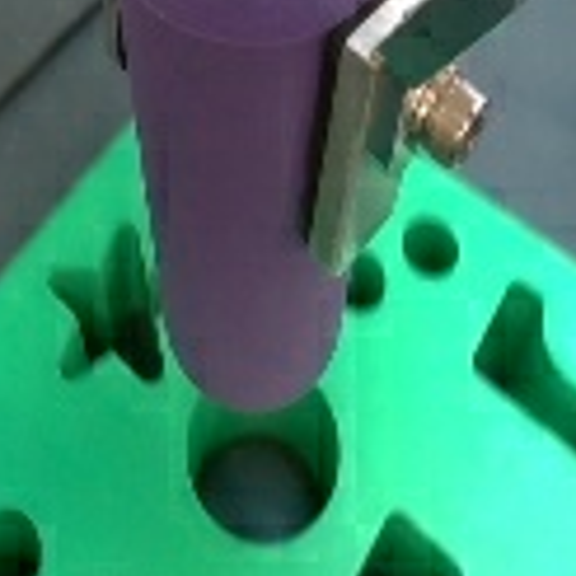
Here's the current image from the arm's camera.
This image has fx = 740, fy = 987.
**Find the matte purple cylinder. Give the pixel, then the depth in meters.**
(x=250, y=110), 0.115 m

